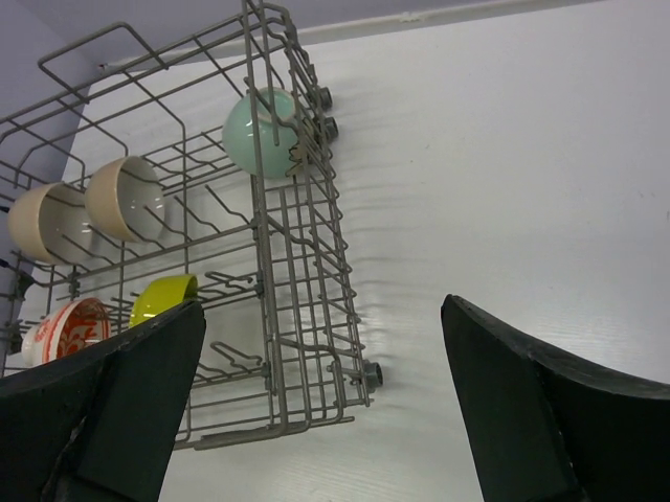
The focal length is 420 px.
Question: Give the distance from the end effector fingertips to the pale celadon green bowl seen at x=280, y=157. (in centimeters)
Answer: 36.4 cm

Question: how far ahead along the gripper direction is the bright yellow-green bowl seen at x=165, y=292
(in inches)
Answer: 6.2 in

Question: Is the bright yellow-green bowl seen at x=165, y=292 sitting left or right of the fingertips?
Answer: left

